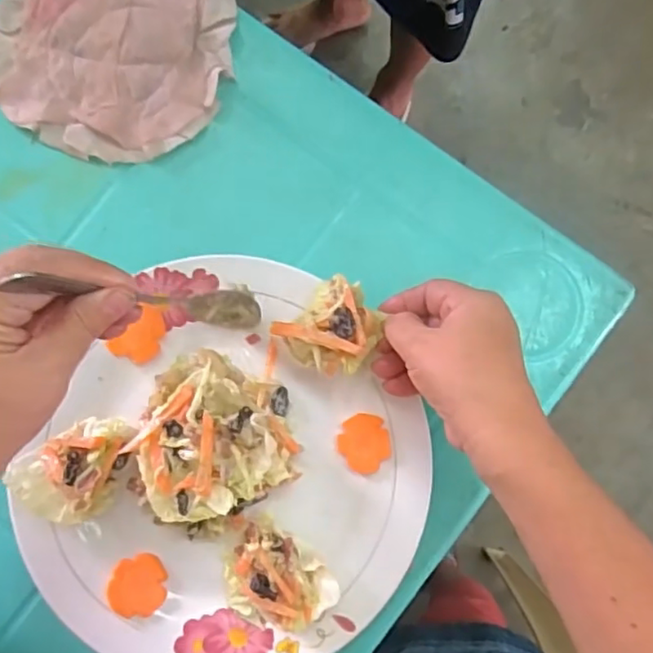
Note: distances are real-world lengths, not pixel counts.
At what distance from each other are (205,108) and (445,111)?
811 millimetres

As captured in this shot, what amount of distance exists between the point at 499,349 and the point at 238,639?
9.22 inches

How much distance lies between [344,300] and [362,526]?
140mm

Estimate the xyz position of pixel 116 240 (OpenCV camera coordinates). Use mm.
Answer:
(-146, -59, 426)

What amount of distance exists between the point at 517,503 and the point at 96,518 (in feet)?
0.826

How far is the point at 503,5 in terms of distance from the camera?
1.171 meters

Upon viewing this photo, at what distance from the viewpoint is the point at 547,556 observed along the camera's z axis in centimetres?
27.8

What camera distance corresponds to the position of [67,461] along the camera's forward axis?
1.202 ft

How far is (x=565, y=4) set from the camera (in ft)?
3.828

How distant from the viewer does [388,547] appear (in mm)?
369

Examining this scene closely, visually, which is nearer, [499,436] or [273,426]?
[499,436]

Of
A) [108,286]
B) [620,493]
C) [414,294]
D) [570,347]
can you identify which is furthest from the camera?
[620,493]

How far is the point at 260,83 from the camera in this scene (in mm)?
436

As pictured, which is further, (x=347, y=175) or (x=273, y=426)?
(x=347, y=175)

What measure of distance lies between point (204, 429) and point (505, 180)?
36.03 inches

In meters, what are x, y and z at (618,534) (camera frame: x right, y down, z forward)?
(0.125, 0.089, 0.260)

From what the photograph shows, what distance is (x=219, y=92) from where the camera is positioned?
432 millimetres

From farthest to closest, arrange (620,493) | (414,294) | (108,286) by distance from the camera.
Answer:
(620,493) → (414,294) → (108,286)

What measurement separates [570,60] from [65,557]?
3.871 ft

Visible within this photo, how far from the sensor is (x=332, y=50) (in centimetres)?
116.9

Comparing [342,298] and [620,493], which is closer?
[342,298]

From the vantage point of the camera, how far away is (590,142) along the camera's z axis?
1126mm

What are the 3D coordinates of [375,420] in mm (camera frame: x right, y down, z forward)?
(30, 59, 382)
